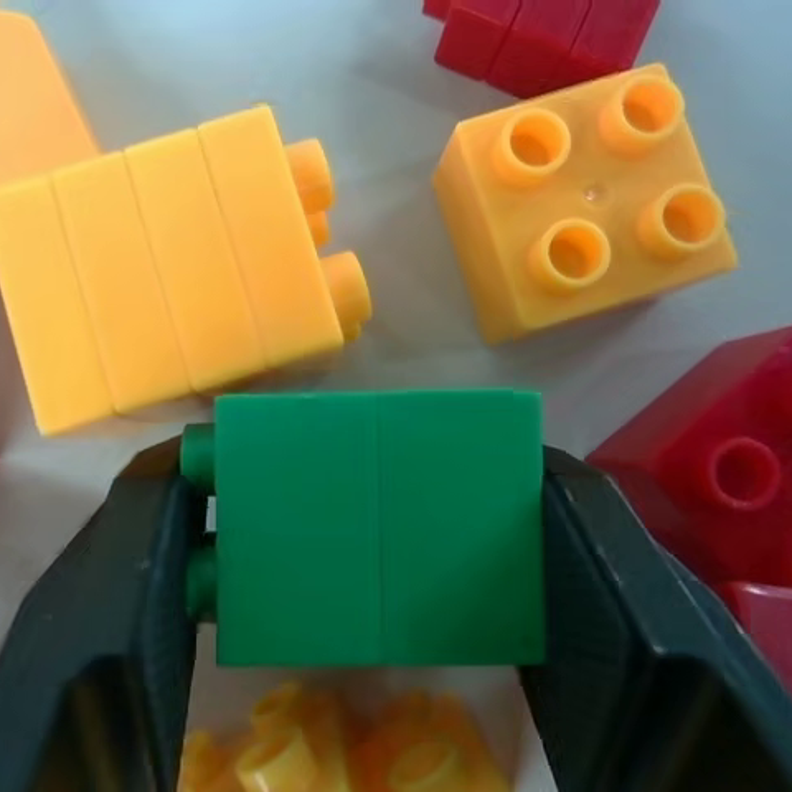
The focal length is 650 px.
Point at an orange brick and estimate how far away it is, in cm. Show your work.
Pixel: (583, 207)
Edge pixels: (547, 96), (613, 306)
Size in pixels = √((613 - 547)² + (306 - 96)²) = 220 px
Real size ≈ 3.0 cm
Distance = focal length × real size / size in pixels = 650 × 3.0 / 220 = 8.9 cm
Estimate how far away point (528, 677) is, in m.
0.08
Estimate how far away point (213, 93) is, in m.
0.11
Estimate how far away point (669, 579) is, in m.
0.06
